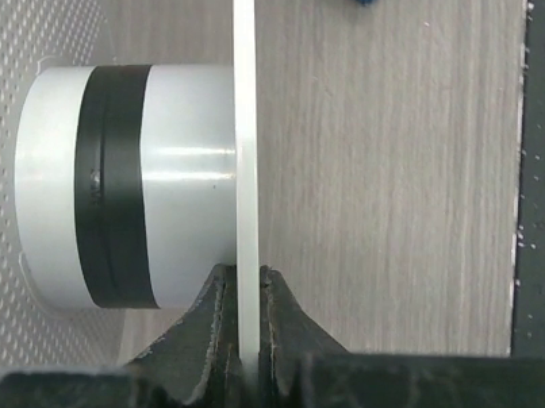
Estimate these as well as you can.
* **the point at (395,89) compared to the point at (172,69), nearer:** the point at (172,69)
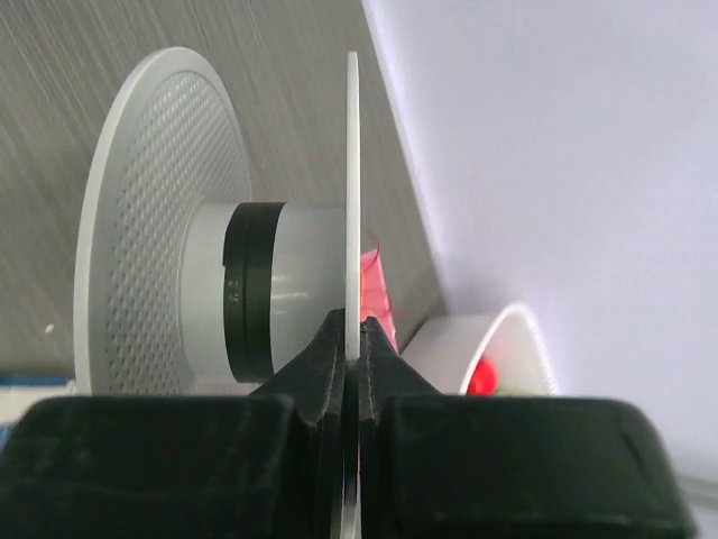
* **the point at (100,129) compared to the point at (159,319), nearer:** the point at (159,319)
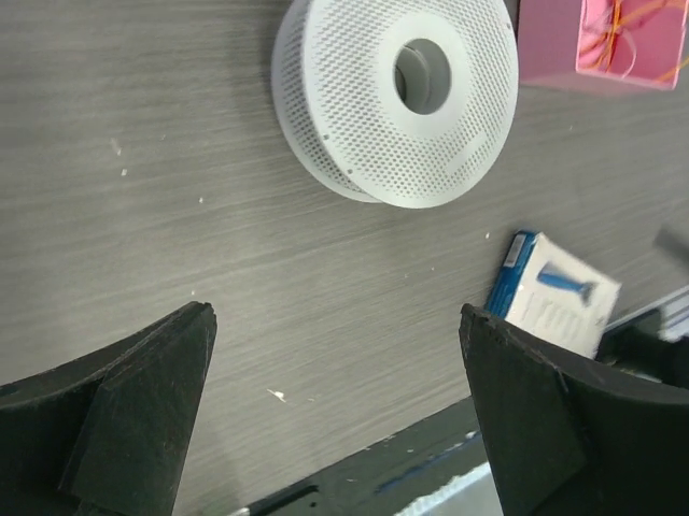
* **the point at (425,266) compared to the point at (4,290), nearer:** the point at (4,290)
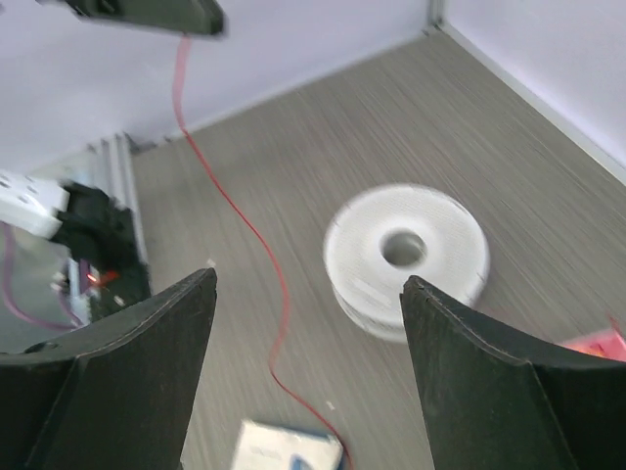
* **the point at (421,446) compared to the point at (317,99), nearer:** the point at (421,446)
